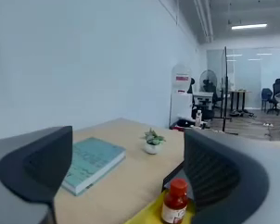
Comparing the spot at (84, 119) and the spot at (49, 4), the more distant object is the spot at (84, 119).
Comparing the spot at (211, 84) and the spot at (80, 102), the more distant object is the spot at (211, 84).
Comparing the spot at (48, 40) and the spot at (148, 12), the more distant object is the spot at (148, 12).
